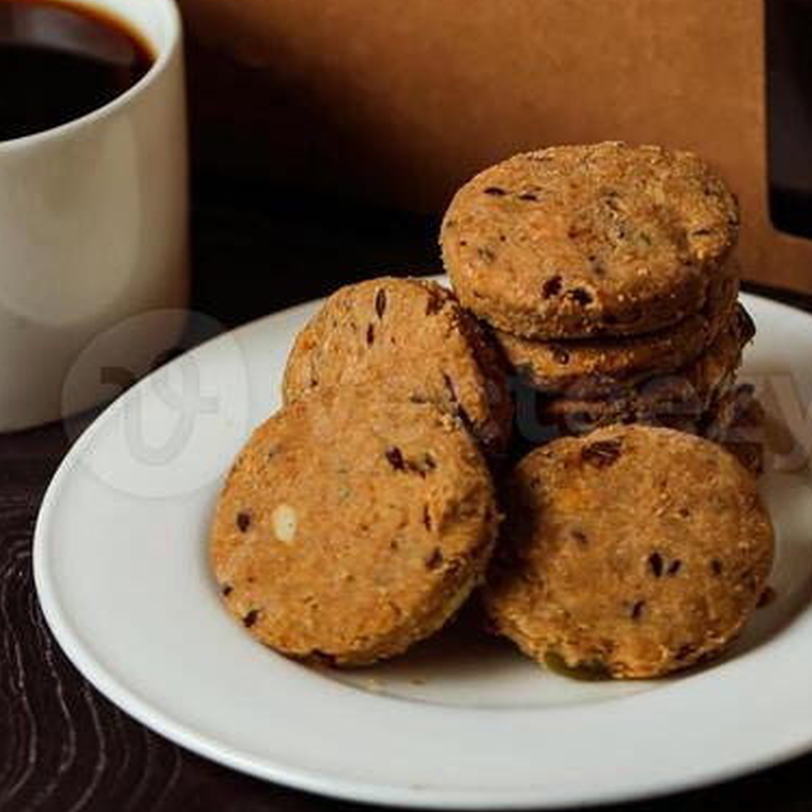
How long is the round cookie at (589, 239) physically?
roughly 0.055 m

From this photo, how wide is the cookie with seeds at (628, 552)?
roughly 0.053 m

So how far away from us is the cookie with seeds at (628, 552) in this picture?
roughly 0.820 m

What's the depth to the white ceramic plate at (459, 676)?
roughly 0.828 m

